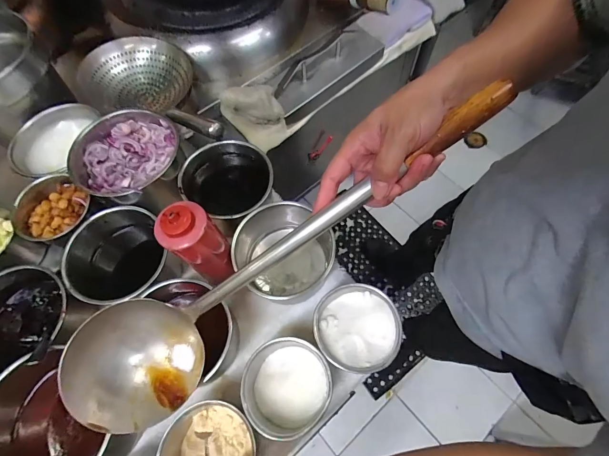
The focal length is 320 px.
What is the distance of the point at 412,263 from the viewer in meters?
1.235

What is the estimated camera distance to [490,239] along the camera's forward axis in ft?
1.244

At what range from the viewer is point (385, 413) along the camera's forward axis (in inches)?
43.00

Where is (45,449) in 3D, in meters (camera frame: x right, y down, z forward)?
(-0.328, 0.280, 0.407)

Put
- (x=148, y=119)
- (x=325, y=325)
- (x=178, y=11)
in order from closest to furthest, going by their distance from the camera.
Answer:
(x=325, y=325), (x=148, y=119), (x=178, y=11)

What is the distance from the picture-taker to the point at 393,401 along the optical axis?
1.104m

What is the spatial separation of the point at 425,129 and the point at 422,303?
1.076 m

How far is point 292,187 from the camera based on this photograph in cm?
100.0

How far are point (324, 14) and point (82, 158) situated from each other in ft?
1.984

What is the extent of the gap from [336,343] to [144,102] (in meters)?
0.602

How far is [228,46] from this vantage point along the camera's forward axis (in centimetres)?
68.2

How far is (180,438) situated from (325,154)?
75.5 cm

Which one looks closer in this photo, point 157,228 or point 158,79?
point 157,228

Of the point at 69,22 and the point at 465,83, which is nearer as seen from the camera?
the point at 465,83

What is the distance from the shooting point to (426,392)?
1.102 meters

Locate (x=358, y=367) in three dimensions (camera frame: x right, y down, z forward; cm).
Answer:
(7.2, 18.8, 43.4)

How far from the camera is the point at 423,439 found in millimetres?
1061

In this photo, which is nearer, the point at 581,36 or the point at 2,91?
the point at 581,36

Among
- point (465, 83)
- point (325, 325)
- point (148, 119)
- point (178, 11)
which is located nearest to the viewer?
point (465, 83)

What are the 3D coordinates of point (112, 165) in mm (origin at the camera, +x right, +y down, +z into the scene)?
(-312, -101, 523)

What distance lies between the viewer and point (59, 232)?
19.17 inches

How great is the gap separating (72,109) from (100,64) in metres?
0.113

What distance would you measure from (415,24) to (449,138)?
0.594 m
